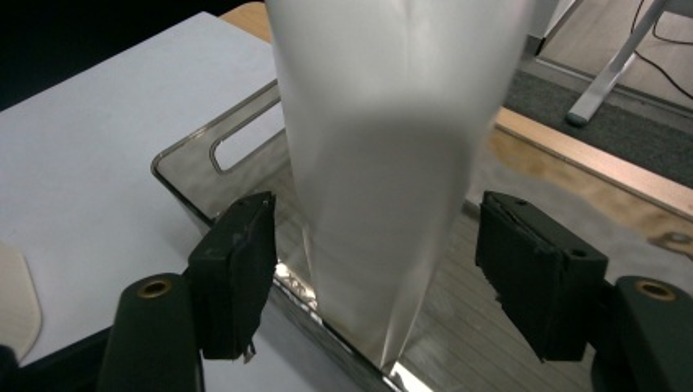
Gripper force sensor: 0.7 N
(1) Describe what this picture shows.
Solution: A black robot gripper is open around a tall, pale, shiny object above a see-through tray with a cut-out handle, with a white surface to the left and a floor in the background.
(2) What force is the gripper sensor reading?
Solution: The gripper force sensor reads 0.7 N.
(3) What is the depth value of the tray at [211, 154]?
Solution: Approximately 22.5 centimetres
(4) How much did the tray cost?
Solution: Can't tell from the photo.
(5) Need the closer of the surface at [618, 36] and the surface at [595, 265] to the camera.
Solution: The surface at [595, 265]
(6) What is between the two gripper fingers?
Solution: A tall, pale, shiny object.
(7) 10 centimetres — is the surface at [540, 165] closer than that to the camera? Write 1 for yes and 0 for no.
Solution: 0
